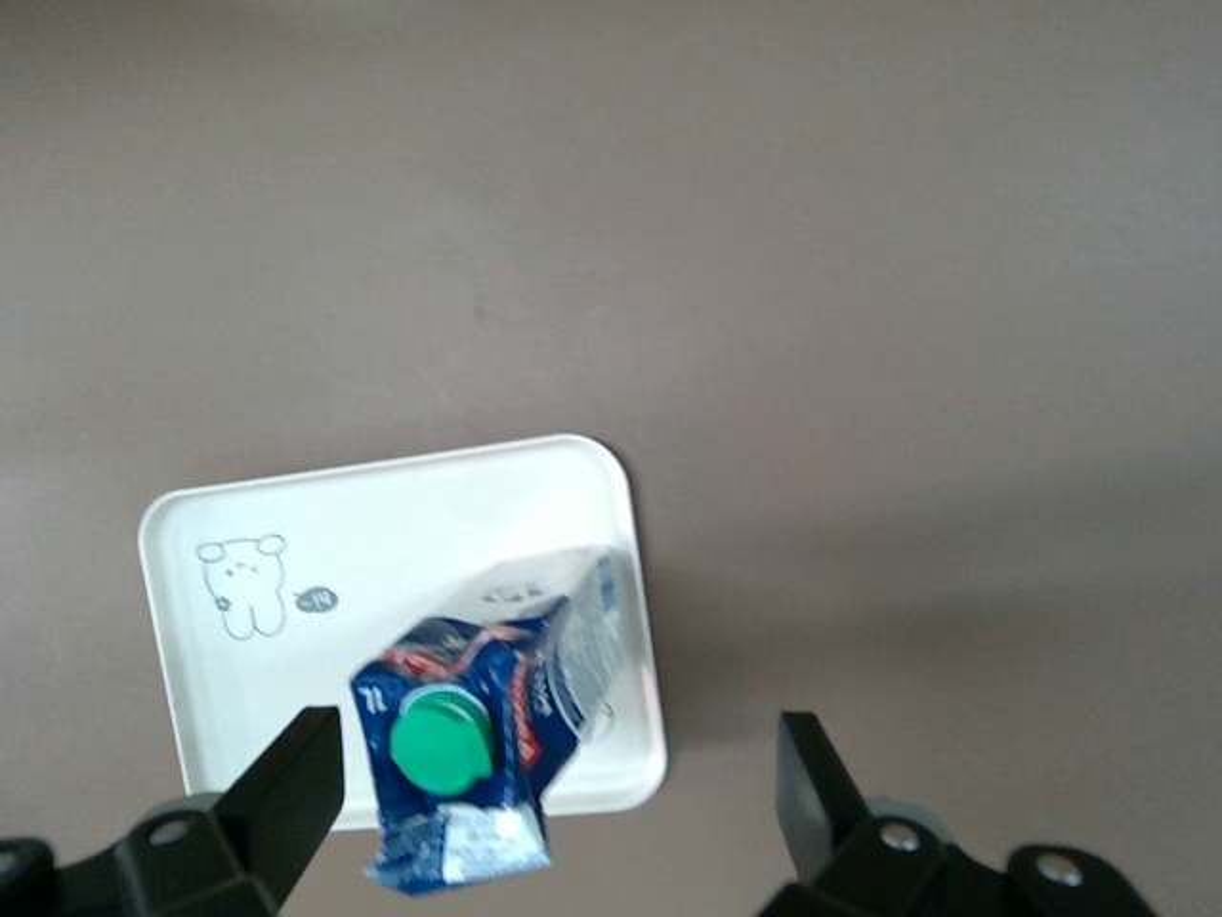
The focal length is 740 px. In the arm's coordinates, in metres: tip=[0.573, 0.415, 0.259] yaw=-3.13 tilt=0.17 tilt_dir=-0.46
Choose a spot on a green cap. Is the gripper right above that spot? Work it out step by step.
Green cap: at (443, 730)
Spot straight below the gripper: (662, 546)
Error right in the image ≈ -0.053 m
Error up in the image ≈ -0.028 m
Image right, in the arm's axes = (cos(yaw), sin(yaw)) = (cos(-3.13), sin(-3.13)) = (-1.000, -0.012)
Image up, in the arm's axes = (-sin(yaw), cos(yaw)) = (0.012, -1.000)
Move = error right × image right + error up × image up = -0.053 × (-1.000, -0.012) + (-0.028) × (0.012, -1.000) = (0.053, 0.029) m
Target = tip + move = (0.573, 0.415) + (0.053, 0.029) = (0.626, 0.444) m
Distance to move = √(0.053² + 0.029²) = 0.060 m
Lined up (within 0.02 m)? 0.060 ≥ 0.02, so no
